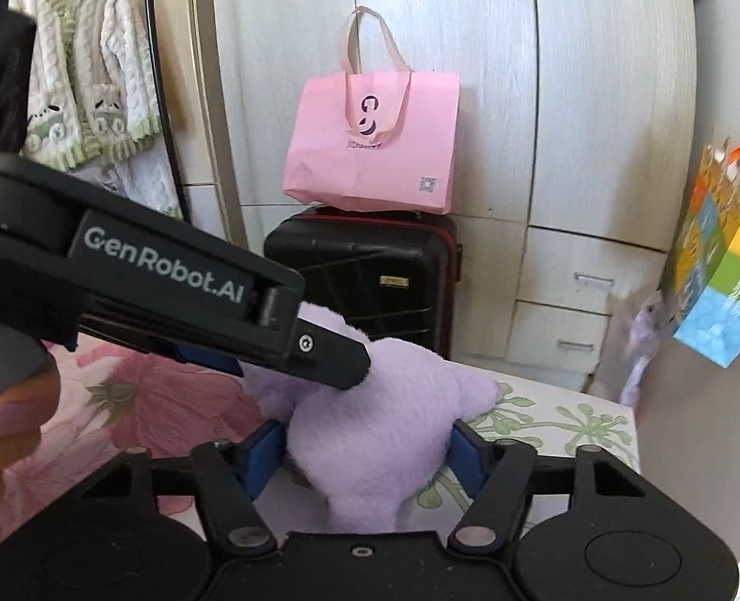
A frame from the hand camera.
### Camera-to-point at (x=101, y=59) range, in inches? Roughly is fine.
28 inches

### how far is it the point at (x=101, y=59) to the point at (x=472, y=195)
Give it in inches. Roughly is fine.
41 inches

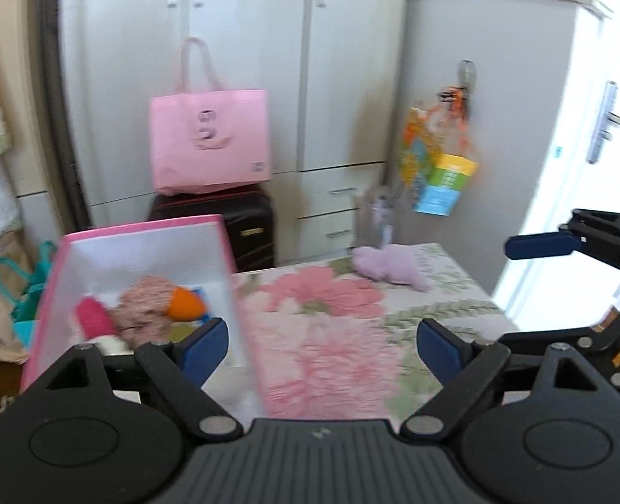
### Camera-to-point at (x=321, y=341) range, in inches? Roughly is fine.
16 inches

### how far is it the point at (x=254, y=191) to the point at (x=533, y=65)
Give it in inches. Roughly is fine.
32 inches

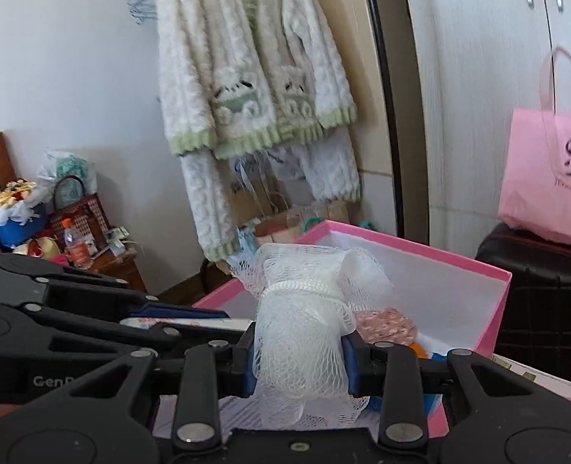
### Camera-to-point at (x=279, y=116) range, in inches? Roughly is fine.
37 inches

### how far is it the point at (x=484, y=68) to the point at (x=234, y=173)
Give it in inches. Roughly is fine.
42 inches

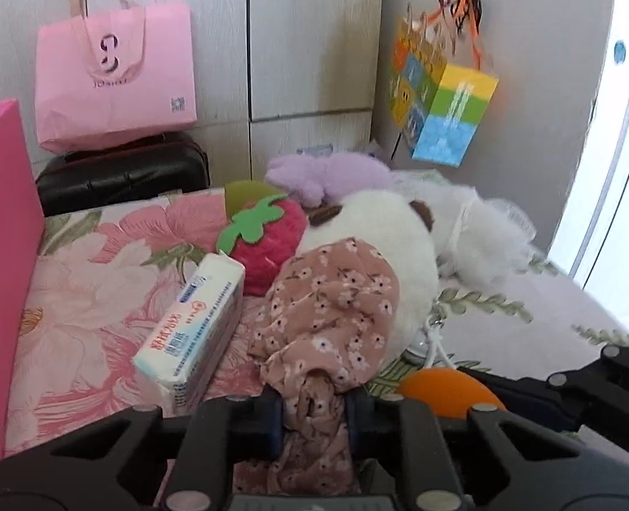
### Camera-to-point at (x=65, y=410) range, in inches? Roughly is fine.
7 inches

### how far is it the point at (x=335, y=193) to the point at (x=65, y=410)
Give it in inches. Roughly is fine.
9 inches

